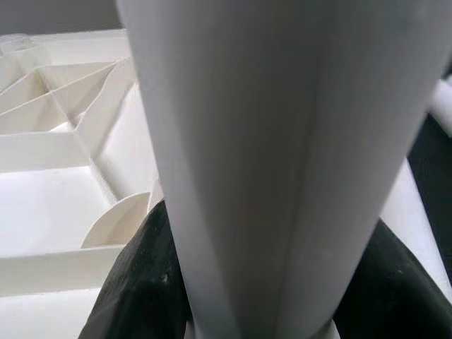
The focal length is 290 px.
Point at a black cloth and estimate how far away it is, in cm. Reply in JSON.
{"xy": [148, 279], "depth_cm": 5.6}
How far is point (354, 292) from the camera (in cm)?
6.0
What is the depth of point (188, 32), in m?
0.041
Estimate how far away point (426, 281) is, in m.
0.058
